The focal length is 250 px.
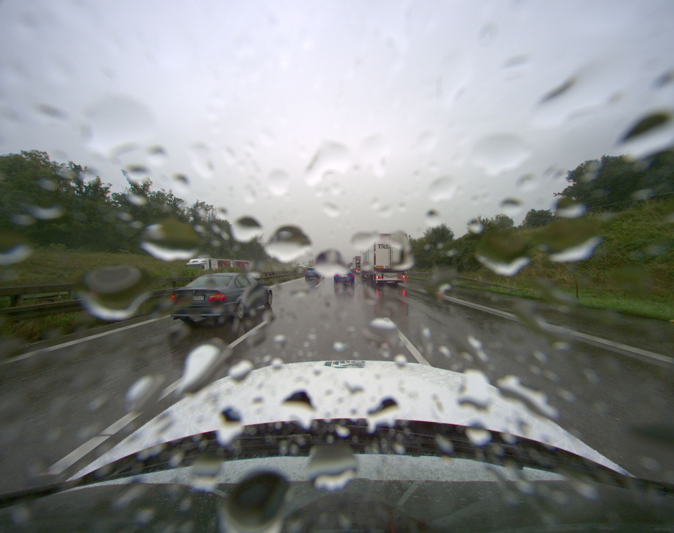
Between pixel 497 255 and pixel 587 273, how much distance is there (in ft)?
31.1

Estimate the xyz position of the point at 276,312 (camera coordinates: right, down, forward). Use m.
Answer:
(-2.22, 1.61, 8.60)

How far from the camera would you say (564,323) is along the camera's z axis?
644 centimetres

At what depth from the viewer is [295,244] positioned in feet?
210

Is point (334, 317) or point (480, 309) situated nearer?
point (334, 317)

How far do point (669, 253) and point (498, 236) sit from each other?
14.2 m

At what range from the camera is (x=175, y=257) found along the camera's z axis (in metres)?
64.4

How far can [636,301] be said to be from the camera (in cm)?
850

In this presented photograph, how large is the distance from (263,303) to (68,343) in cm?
491

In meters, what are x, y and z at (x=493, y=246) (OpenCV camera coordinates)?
(13.80, -1.69, 22.93)

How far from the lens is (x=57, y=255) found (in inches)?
1336

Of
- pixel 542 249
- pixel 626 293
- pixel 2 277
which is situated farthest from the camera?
pixel 2 277

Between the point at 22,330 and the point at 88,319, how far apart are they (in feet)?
4.31

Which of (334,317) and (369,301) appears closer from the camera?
(334,317)

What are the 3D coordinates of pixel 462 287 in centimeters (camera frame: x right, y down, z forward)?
(889, 164, 1861)

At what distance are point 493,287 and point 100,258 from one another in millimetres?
52237

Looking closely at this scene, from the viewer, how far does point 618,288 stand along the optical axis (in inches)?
442

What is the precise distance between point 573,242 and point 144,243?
78.4 m

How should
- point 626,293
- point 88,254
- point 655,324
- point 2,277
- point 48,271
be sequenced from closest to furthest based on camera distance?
point 655,324
point 626,293
point 2,277
point 48,271
point 88,254

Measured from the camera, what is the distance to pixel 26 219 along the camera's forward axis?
130 feet

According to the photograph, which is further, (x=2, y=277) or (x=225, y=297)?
(x=2, y=277)

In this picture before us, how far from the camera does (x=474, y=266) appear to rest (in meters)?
25.4

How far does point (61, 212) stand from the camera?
4523 centimetres
